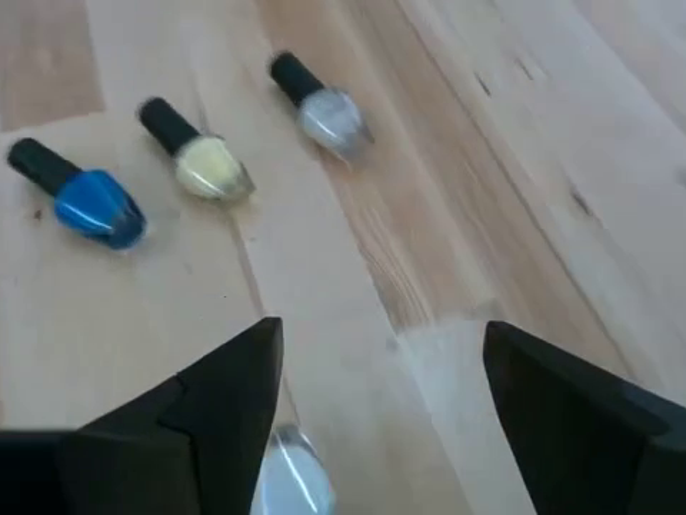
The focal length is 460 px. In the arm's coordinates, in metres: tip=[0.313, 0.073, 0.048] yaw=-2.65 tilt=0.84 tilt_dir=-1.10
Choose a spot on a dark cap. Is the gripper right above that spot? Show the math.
Dark cap: pixel (290, 73)
Spot straight below the gripper: (366, 395)
Offset right in the picture ≈ -0.033 m
Offset up in the picture ≈ 0.148 m
Picture right, in the arm's axes = (cos(yaw), sin(yaw)) = (cos(-2.65), sin(-2.65)) = (-0.882, -0.472)
Picture up, in the arm's axes = (-sin(yaw), cos(yaw)) = (0.472, -0.882)
Move = offset right × picture right + offset up × picture up = -0.033 × (-0.882, -0.472) + 0.148 × (0.472, -0.882) = (0.099, -0.115) m
Goal = tip + move = (0.313, 0.073) + (0.099, -0.115) = (0.412, -0.042) m
Length of the move = √(0.099² + (-0.115)²) = 0.152 m
Lined up (within 0.02 m)? 0.152 ≥ 0.02, so no
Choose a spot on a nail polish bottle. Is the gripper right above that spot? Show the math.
Nail polish bottle: pixel (97, 209)
Spot straight below the gripper: (366, 395)
Offset right in the picture ≈ -0.105 m
Offset up in the picture ≈ 0.067 m
Picture right, in the arm's axes = (cos(yaw), sin(yaw)) = (cos(-2.65), sin(-2.65)) = (-0.882, -0.472)
Picture up, in the arm's axes = (-sin(yaw), cos(yaw)) = (0.472, -0.882)
Move = offset right × picture right + offset up × picture up = -0.105 × (-0.882, -0.472) + 0.067 × (0.472, -0.882) = (0.124, -0.010) m
Goal = tip + move = (0.313, 0.073) + (0.124, -0.010) = (0.437, 0.063) m
Length of the move = √(0.124² + (-0.010)²) = 0.124 m
Lined up (within 0.02 m)? 0.124 ≥ 0.02, so no
